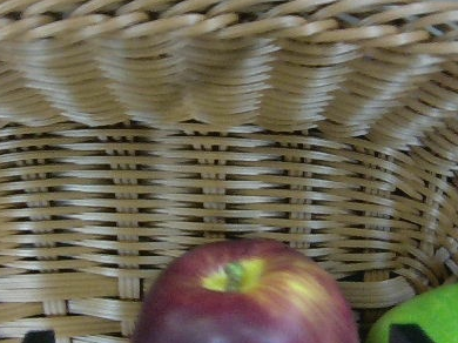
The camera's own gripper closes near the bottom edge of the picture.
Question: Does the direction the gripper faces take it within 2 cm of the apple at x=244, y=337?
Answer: yes

